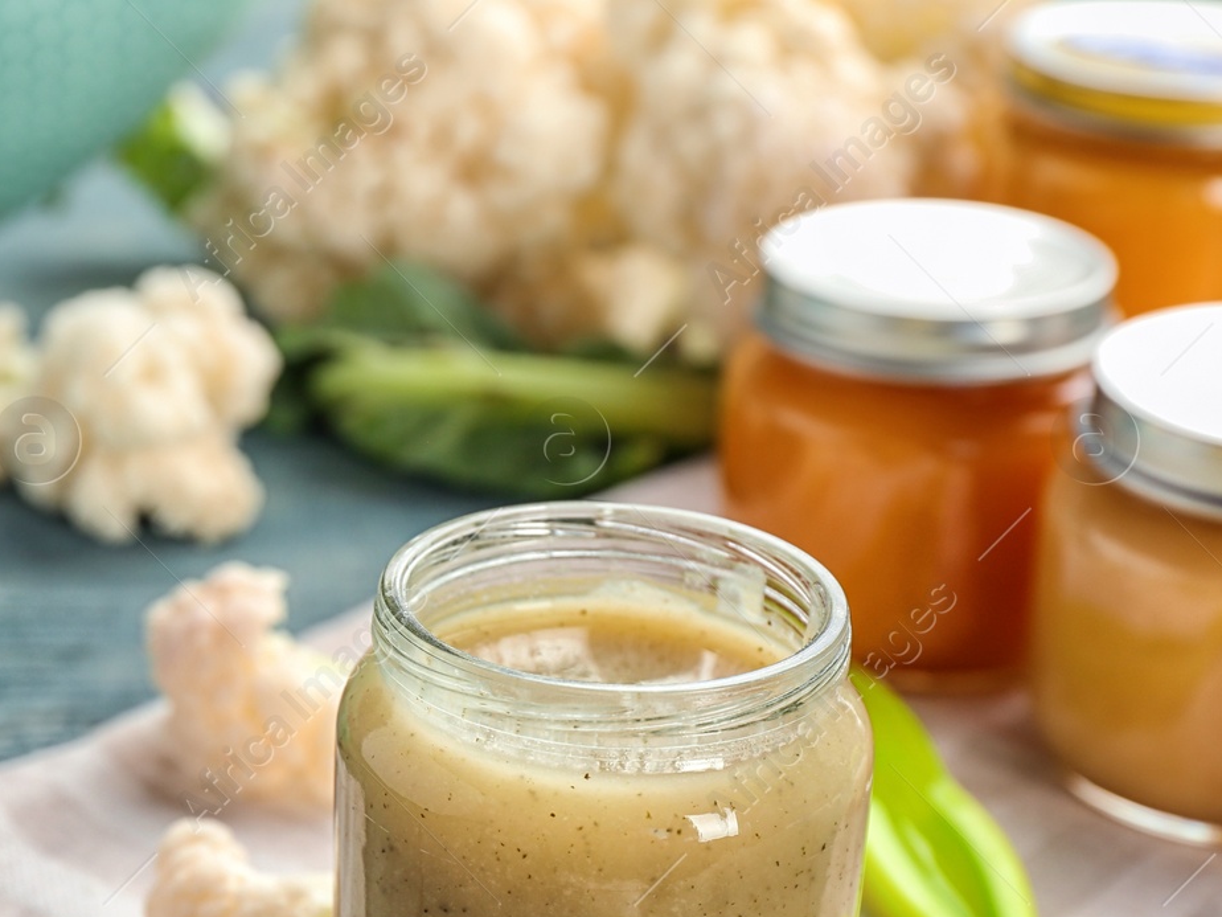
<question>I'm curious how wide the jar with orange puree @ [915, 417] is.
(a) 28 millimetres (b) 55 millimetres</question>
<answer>b</answer>
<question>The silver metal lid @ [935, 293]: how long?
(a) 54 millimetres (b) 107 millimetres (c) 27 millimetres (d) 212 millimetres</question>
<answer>a</answer>
